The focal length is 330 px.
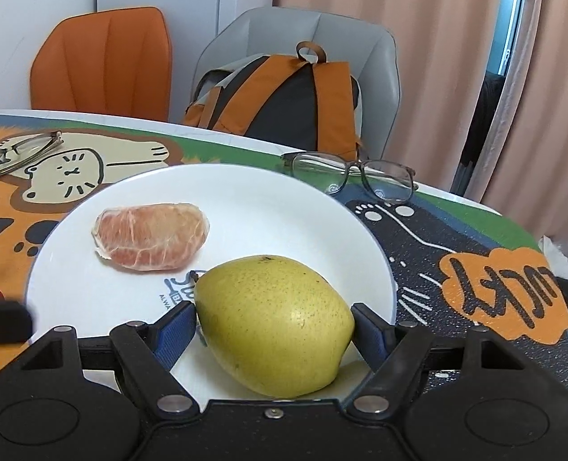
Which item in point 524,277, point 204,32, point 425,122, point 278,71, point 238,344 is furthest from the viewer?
point 425,122

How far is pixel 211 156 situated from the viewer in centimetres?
34.7

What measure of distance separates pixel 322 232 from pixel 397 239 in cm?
8.6

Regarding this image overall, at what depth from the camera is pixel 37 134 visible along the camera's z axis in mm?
365

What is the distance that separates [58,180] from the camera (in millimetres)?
283

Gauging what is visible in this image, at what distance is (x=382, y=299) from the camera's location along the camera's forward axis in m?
0.17

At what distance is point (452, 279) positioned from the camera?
238 millimetres

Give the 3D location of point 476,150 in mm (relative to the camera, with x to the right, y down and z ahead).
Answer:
(896, -368, 1340)

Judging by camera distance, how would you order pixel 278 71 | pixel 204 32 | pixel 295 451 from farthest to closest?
pixel 204 32
pixel 278 71
pixel 295 451

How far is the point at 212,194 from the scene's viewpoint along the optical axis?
0.788 ft

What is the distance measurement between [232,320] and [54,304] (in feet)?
0.36

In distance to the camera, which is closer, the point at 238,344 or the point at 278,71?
the point at 238,344

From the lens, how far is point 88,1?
0.81 meters

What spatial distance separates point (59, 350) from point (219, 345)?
5.7cm

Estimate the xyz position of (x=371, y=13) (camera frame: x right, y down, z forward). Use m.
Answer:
(0.350, -0.850, 1.080)

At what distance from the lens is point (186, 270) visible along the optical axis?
20.6 cm

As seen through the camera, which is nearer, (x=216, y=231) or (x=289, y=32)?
(x=216, y=231)

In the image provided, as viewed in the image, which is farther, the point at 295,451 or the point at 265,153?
the point at 265,153

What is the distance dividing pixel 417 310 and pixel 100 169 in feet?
1.05

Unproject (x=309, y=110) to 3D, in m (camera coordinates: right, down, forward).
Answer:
(0.047, -0.216, 0.577)

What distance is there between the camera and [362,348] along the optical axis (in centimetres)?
11.2

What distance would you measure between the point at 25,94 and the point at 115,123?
2.291 ft

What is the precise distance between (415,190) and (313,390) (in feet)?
0.90
